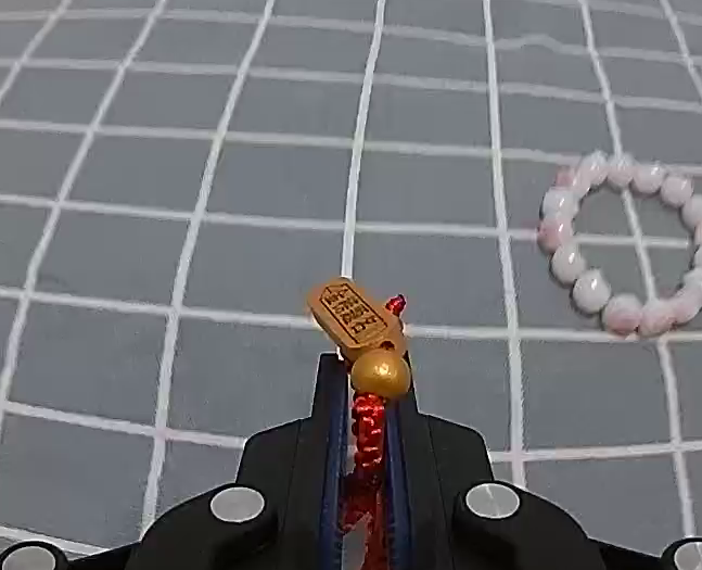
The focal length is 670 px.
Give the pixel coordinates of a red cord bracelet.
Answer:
(366, 463)

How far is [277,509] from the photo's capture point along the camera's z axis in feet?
0.250

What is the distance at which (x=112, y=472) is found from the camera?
0.169 meters

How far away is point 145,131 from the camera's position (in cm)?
23.3

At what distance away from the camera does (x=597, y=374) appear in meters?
0.189

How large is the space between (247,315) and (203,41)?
134 millimetres

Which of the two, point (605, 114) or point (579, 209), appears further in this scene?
point (605, 114)

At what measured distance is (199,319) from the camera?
194mm

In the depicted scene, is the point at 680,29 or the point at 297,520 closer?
the point at 297,520

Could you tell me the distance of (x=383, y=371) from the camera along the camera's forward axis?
0.384 feet

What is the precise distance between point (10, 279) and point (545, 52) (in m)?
0.232

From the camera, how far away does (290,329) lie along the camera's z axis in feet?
0.633

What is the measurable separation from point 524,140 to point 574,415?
10.7 cm

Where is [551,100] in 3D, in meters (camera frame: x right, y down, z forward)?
(0.081, -0.073, 0.253)

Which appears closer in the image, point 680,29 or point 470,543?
point 470,543

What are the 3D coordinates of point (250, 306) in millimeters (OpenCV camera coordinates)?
(-30, 7, 197)

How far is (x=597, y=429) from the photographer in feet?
0.590
